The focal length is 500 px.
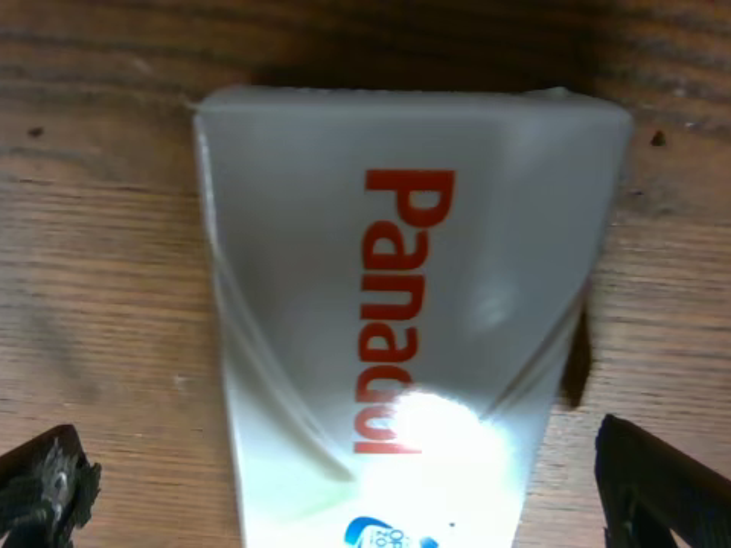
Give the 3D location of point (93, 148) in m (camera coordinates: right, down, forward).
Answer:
(-0.047, -0.022, 0.080)

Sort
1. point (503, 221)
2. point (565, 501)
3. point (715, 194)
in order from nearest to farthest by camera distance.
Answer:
point (503, 221) < point (715, 194) < point (565, 501)

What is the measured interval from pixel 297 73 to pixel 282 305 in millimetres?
37

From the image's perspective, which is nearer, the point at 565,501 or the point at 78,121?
the point at 78,121

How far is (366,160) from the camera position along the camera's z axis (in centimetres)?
6.2

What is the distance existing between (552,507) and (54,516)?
0.357ft

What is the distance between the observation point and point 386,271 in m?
0.069

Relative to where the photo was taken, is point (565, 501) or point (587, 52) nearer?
point (587, 52)

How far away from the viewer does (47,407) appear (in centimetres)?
10.5

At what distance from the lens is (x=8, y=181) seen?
82 millimetres

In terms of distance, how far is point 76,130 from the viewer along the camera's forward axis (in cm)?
7.9

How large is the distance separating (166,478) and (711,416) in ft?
0.405

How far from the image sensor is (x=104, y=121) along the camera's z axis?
0.257 ft

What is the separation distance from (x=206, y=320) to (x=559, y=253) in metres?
0.065

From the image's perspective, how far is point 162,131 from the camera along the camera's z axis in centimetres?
8.0

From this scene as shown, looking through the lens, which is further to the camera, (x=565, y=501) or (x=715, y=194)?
(x=565, y=501)

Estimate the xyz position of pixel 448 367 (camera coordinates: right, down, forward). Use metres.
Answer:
(0.013, 0.014, 0.078)

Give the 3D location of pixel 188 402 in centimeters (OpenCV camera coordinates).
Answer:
(-3.9, 2.8, 10.5)

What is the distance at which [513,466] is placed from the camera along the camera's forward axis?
0.292ft

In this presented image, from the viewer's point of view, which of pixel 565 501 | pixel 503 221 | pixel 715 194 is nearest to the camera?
pixel 503 221

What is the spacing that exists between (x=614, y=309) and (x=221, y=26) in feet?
0.283

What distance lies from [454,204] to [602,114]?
2.1 centimetres

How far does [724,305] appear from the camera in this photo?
3.90 inches
